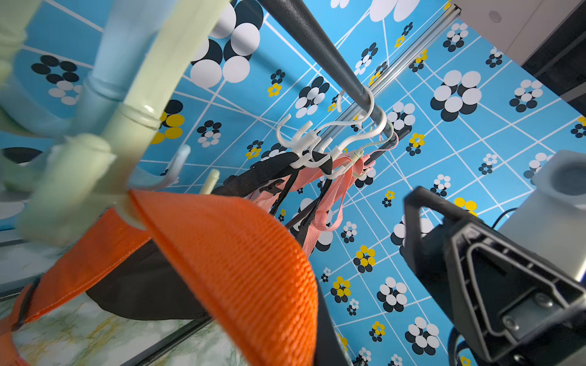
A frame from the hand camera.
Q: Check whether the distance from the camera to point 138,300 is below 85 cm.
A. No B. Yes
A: B
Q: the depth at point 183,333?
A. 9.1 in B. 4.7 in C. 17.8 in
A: C
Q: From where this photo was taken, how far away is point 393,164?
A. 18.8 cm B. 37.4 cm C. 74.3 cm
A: C
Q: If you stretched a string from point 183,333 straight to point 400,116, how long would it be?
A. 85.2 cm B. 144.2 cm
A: A
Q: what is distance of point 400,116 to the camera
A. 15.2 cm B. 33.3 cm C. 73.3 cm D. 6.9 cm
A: C
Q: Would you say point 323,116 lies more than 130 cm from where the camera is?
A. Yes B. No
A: B
